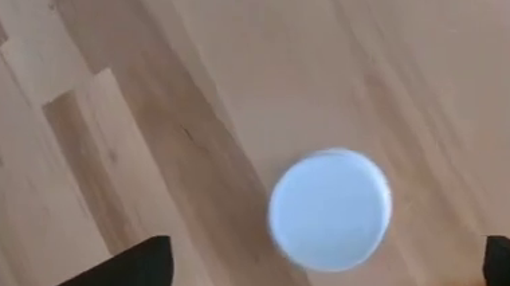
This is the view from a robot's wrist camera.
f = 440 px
(1) What is the depth gap between the gripper fingertips and the white-capped pill bottle near [329, 208], along the approach direction only (inches)? A rough figure will do.
Solution: 1 inch or so.
